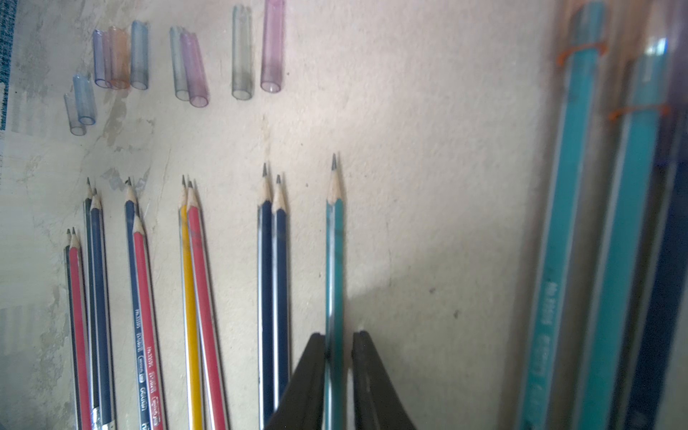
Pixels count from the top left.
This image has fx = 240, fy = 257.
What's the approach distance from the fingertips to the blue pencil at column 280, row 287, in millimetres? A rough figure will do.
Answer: 24 mm
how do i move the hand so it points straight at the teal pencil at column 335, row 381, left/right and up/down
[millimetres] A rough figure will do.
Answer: 2 mm left; 15 mm down
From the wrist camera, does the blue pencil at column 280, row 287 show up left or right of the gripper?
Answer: left
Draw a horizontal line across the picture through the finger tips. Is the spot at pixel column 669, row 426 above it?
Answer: no
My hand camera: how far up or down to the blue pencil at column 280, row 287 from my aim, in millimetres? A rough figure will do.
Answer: 8 mm up
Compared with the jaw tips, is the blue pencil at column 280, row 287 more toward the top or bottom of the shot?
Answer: top
